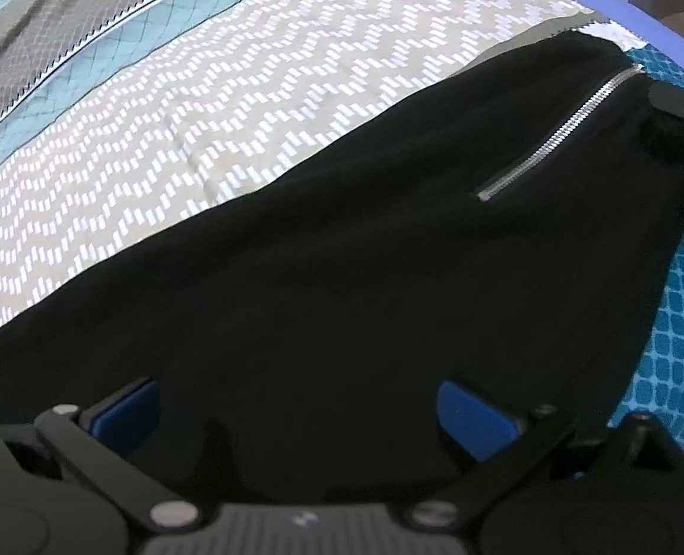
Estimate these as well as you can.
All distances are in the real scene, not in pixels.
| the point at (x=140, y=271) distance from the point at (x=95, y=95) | 0.276 m |
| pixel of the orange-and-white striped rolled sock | Not in frame |
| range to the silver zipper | 0.209 m |
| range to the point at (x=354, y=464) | 0.160 m |
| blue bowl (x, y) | Not found |
